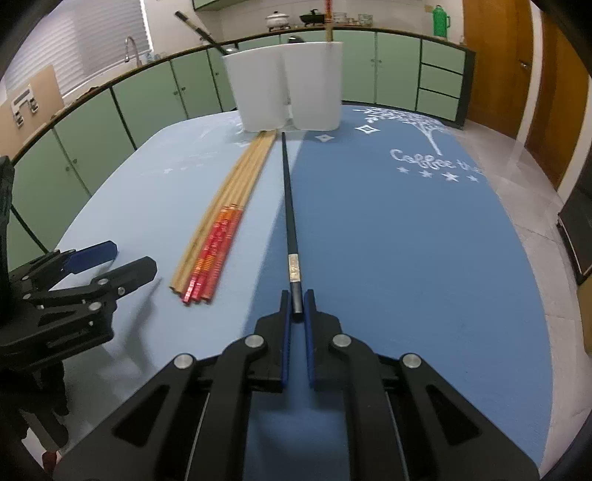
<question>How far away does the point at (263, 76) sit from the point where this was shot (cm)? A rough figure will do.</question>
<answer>Approximately 22 cm.</answer>
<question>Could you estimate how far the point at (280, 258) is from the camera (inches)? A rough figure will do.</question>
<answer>Roughly 6 in from the viewpoint.</answer>
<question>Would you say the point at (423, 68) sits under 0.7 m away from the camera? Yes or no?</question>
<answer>no</answer>
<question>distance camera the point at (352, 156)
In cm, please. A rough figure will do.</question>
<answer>It's 23 cm away.</answer>
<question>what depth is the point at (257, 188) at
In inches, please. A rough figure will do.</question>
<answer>8 in, roughly.</answer>
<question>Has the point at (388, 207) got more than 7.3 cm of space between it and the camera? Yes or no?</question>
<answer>yes</answer>
